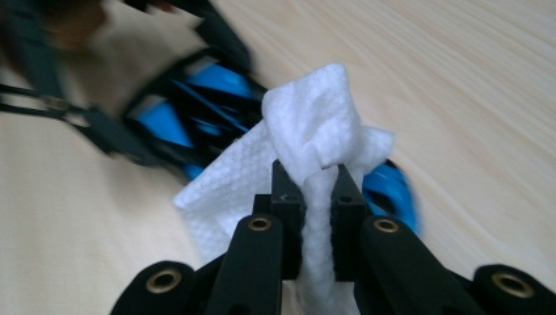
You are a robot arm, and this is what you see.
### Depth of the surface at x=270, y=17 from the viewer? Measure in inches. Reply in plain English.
The surface at x=270, y=17 sits 8.5 in from the camera.

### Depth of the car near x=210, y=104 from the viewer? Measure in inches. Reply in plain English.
The car near x=210, y=104 sits 5.4 in from the camera.

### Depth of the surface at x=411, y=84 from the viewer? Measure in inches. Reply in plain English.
The surface at x=411, y=84 sits 6.9 in from the camera.

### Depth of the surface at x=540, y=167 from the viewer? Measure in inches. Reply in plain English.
The surface at x=540, y=167 sits 5.6 in from the camera.

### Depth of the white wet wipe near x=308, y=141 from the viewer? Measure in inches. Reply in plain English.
The white wet wipe near x=308, y=141 sits 3.7 in from the camera.

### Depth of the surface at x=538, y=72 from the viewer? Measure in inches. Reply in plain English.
The surface at x=538, y=72 sits 6.9 in from the camera.

